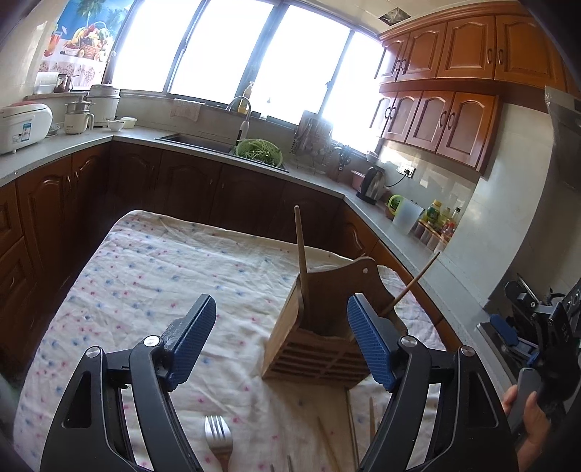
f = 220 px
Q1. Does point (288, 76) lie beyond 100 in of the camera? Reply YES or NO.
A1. NO

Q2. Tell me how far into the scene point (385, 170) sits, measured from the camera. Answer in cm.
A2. 177.8 cm

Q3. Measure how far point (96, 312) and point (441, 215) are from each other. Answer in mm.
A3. 1514 mm

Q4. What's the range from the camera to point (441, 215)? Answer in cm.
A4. 107.8 cm

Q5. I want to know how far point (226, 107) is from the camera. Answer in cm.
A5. 149.2 cm

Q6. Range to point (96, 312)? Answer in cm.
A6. 22.9 cm

